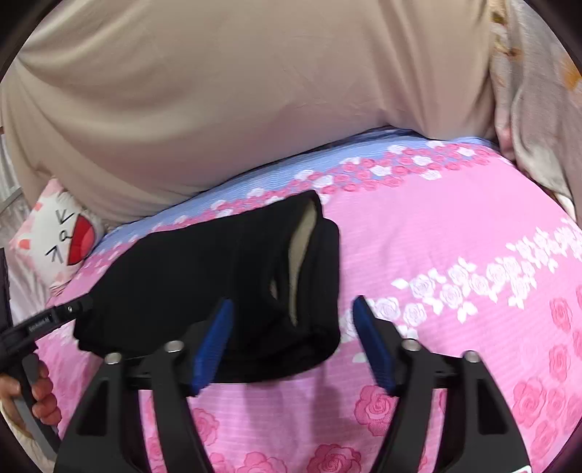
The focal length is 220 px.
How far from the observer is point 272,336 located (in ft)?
0.475

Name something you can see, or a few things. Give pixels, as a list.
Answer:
- pants (189,276)
- blue band (363,160)

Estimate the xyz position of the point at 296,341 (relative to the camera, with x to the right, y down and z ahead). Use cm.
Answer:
(0.4, 6.7, 14.5)

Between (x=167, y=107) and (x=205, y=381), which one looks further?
(x=167, y=107)

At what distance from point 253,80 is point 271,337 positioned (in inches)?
14.19

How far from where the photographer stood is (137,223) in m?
0.576

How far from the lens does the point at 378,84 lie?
0.306 m

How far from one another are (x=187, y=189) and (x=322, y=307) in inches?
18.64

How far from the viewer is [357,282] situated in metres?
0.205

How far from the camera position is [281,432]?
0.120 m

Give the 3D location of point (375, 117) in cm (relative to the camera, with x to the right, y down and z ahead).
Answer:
(16.9, -25.3, 36.9)

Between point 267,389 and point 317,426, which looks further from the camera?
point 267,389

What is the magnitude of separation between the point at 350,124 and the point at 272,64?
0.191 metres

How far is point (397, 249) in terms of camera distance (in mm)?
217

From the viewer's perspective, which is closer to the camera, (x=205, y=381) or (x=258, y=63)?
(x=205, y=381)

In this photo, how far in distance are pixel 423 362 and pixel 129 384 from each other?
0.363 ft

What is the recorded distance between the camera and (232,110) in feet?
1.062

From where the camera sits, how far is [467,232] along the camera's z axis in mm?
195
